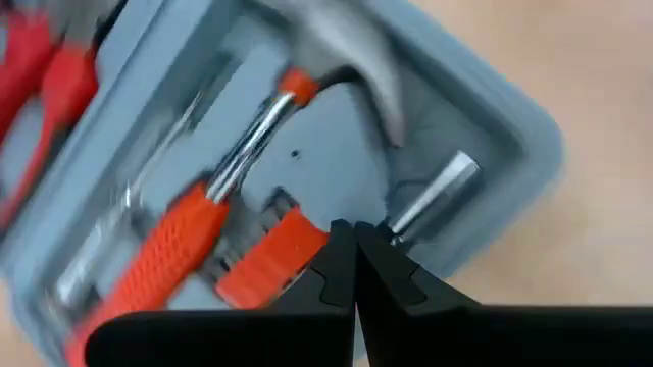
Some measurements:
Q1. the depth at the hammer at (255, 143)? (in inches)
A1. 4.8 inches

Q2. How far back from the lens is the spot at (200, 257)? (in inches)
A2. 5.1 inches

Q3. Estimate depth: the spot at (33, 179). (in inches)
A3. 5.9 inches

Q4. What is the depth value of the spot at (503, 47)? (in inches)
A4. 4.3 inches

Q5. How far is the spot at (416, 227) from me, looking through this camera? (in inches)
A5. 4.5 inches

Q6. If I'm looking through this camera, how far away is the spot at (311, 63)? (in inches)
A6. 4.6 inches

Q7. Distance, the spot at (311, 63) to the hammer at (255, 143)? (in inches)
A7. 1.4 inches

